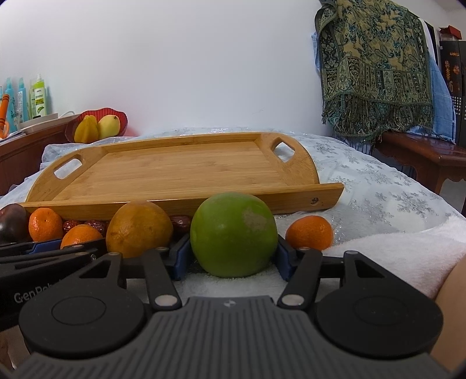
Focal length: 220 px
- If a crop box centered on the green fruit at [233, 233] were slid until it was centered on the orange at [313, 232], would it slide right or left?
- Right.
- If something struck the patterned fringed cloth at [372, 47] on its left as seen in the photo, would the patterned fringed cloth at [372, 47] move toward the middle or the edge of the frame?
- The edge.
